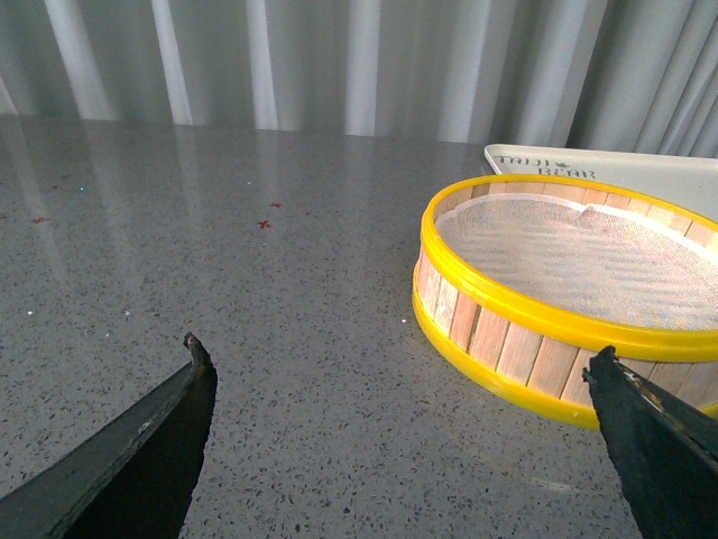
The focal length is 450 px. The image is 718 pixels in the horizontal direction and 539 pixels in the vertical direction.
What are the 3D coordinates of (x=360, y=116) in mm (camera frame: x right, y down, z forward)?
(4, -253, 705)

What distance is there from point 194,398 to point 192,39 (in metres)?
0.712

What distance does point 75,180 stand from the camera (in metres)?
0.516

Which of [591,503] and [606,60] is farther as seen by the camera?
[606,60]

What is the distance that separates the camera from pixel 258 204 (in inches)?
18.63

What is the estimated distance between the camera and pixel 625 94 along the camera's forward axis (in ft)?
2.174

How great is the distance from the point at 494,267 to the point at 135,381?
0.250 m

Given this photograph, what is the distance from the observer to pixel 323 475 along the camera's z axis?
0.692 ft

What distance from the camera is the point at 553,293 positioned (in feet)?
1.001

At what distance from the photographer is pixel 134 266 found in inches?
14.16

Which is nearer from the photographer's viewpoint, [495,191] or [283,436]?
[283,436]

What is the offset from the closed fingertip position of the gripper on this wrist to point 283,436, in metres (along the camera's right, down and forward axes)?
(-0.047, 0.060, 0.127)

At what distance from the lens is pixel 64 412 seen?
0.236 m

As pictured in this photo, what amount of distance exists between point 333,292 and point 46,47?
0.684 m

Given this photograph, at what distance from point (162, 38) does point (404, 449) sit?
0.678 m

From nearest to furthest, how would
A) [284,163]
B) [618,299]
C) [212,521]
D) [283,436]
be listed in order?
[212,521], [283,436], [618,299], [284,163]

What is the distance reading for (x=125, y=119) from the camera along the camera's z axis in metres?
0.753

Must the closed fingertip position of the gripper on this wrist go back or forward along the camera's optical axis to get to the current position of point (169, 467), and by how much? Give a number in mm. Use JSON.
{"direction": "back", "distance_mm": 22}

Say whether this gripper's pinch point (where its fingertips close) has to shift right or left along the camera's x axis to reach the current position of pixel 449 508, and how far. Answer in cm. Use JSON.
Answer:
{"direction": "right", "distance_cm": 3.2}

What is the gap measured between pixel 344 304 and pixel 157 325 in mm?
129

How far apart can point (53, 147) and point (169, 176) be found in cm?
22.2

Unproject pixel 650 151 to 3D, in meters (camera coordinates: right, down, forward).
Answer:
(0.461, -0.199, 0.700)

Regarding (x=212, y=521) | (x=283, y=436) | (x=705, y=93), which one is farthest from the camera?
(x=705, y=93)

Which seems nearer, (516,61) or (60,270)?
(60,270)

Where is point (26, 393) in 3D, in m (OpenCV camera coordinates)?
(-0.184, 0.065, 0.246)

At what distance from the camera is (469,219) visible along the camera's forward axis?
14.85 inches

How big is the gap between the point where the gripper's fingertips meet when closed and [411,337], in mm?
200
